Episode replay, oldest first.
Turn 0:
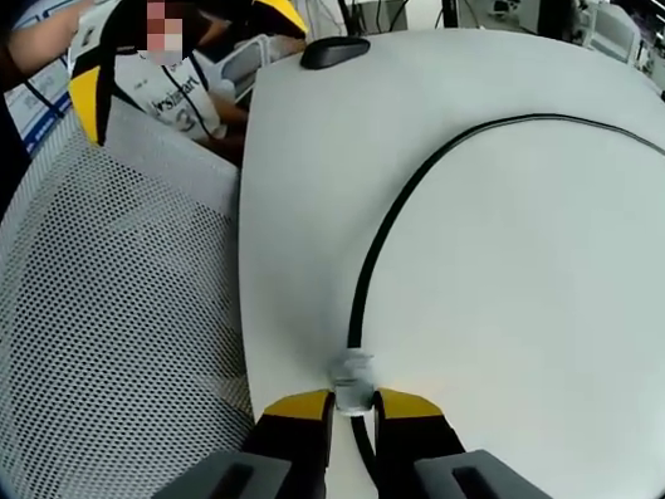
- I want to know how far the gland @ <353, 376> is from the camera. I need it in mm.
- 106 millimetres.
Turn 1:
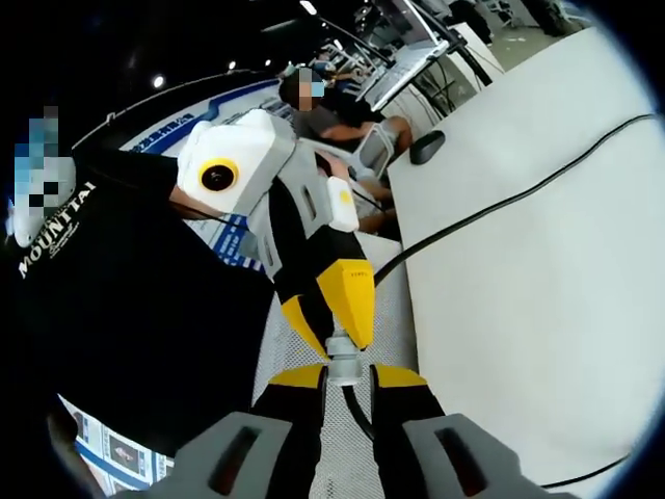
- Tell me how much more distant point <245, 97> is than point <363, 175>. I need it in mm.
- 1071 millimetres.
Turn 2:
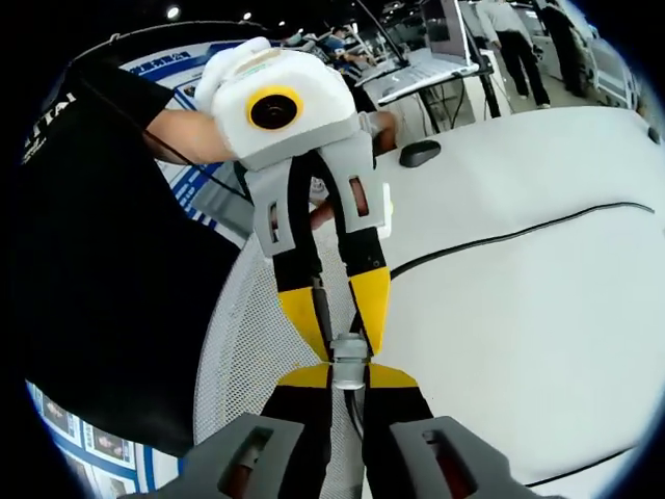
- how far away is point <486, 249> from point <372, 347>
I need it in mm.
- 226 millimetres.
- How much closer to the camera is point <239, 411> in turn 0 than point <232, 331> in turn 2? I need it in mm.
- 74 millimetres.
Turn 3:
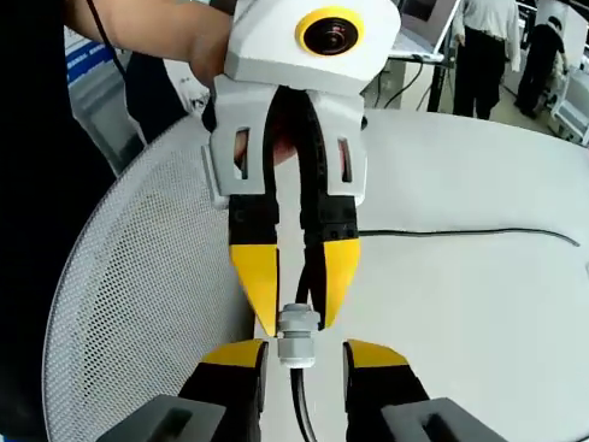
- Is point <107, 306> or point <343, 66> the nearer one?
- Point <343, 66>.
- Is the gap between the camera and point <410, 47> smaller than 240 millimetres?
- No.
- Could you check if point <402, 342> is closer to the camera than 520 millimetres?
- Yes.
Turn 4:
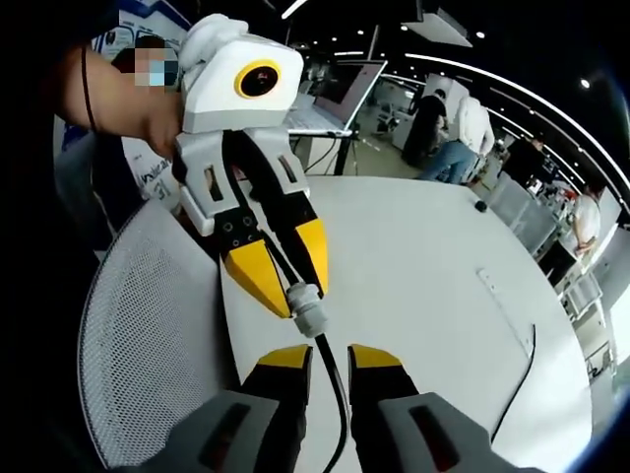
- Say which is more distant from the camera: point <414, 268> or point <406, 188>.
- Point <406, 188>.
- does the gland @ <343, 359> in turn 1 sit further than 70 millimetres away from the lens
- Yes.
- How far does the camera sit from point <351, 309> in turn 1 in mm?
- 108 millimetres.
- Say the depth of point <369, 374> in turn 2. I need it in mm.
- 94 millimetres.
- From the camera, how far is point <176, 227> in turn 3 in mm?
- 247 millimetres.
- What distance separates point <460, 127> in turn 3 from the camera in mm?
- 474 millimetres.
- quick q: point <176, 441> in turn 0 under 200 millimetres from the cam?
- Yes.
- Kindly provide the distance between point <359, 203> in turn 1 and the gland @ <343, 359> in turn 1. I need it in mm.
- 766 millimetres.
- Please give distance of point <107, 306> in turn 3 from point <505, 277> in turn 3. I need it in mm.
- 453 millimetres.
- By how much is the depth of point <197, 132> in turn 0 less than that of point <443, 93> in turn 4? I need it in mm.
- 1703 millimetres.
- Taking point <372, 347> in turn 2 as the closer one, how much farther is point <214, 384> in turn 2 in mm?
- 61 millimetres.
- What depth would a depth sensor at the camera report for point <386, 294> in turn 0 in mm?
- 141 millimetres.
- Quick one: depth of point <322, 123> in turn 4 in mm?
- 533 millimetres.
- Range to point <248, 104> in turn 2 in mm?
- 75 millimetres.
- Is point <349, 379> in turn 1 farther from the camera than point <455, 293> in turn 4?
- No.
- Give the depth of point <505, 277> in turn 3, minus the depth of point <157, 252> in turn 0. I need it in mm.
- 94 millimetres.
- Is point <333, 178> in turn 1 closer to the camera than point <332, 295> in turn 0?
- Yes.
